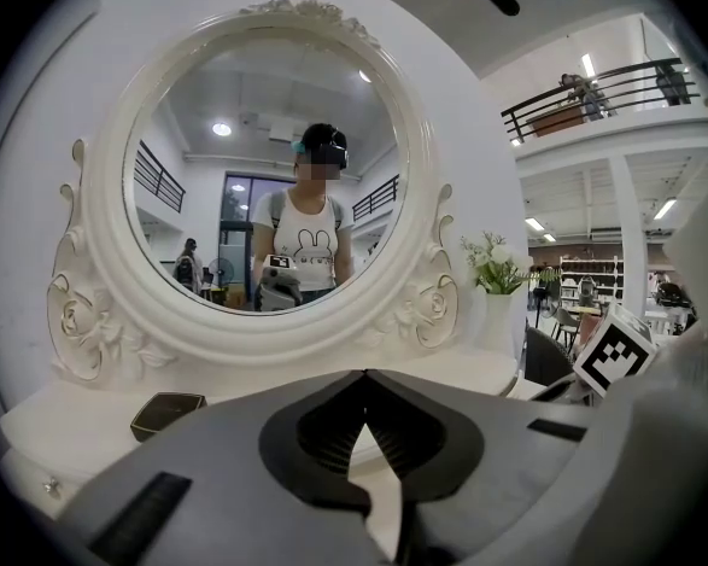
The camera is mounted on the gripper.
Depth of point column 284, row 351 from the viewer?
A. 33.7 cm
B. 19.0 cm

B. 19.0 cm

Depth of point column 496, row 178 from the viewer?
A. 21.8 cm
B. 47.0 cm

B. 47.0 cm

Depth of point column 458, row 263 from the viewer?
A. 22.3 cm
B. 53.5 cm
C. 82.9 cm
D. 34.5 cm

D. 34.5 cm

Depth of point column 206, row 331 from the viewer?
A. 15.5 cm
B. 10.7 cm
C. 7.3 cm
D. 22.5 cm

A. 15.5 cm

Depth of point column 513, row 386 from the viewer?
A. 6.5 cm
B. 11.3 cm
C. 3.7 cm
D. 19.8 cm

D. 19.8 cm

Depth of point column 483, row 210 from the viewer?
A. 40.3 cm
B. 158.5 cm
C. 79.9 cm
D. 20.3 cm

A. 40.3 cm

